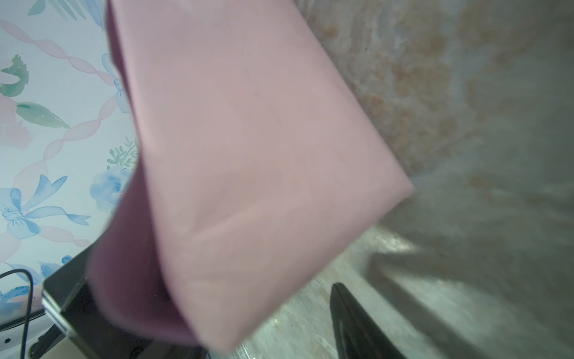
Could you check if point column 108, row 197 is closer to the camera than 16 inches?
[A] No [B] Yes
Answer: [A] No
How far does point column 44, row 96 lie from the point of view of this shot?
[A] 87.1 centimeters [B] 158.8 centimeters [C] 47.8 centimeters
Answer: [C] 47.8 centimeters
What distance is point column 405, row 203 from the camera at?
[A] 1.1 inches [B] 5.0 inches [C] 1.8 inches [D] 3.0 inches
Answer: [D] 3.0 inches
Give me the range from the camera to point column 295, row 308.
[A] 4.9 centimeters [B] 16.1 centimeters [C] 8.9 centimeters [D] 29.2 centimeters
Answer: [B] 16.1 centimeters
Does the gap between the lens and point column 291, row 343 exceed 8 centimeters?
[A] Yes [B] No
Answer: [A] Yes
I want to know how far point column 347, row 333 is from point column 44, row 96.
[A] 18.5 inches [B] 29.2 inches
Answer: [B] 29.2 inches
